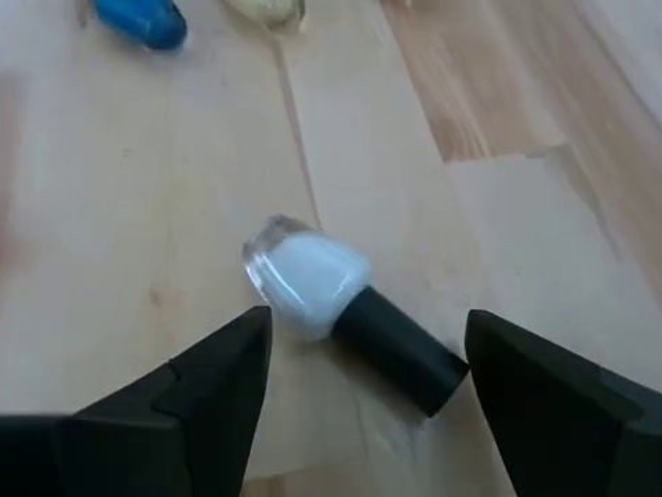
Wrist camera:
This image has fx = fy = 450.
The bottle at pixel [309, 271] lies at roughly 11.3 cm from the camera.
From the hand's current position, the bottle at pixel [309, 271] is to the left.
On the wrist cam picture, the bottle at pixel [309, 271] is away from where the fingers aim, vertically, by 1.1 cm up.
